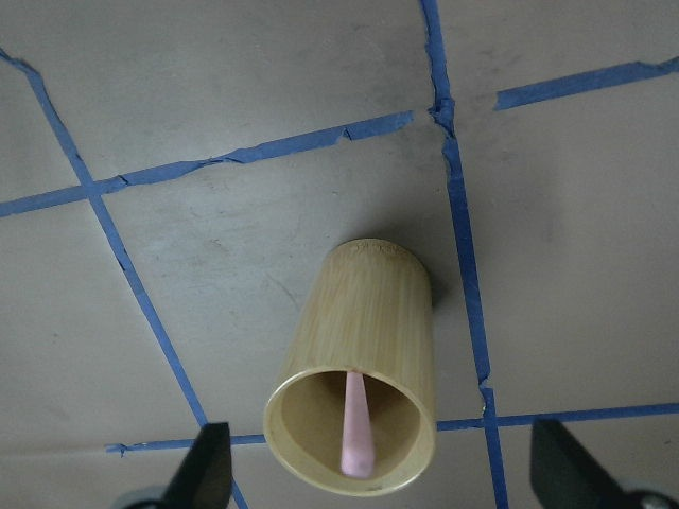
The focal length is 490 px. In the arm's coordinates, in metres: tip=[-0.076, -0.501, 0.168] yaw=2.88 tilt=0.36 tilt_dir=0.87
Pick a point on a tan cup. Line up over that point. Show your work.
Tan cup: at (366, 315)
Spot straight below the gripper: (402, 236)
Offset right in the picture ~ -0.014 m
Offset up in the picture ~ -0.007 m
Picture right, in the arm's axes = (cos(yaw), sin(yaw)) = (cos(2.88), sin(2.88)) = (-0.966, 0.259)
Picture up, in the arm's axes = (-sin(yaw), cos(yaw)) = (-0.259, -0.966)
Move = offset right * picture right + offset up * picture up = -0.014 * (-0.966, 0.259) + (-0.007) * (-0.259, -0.966) = (0.015, 0.003) m
Goal = tip + move = (-0.076, -0.501) + (0.015, 0.003) = (-0.061, -0.498) m
Distance to move = sqrt(0.015**2 + 0.003**2) = 0.015 m
Lined up to begin with (within 0.02 m)? 0.015 < 0.02, so yes
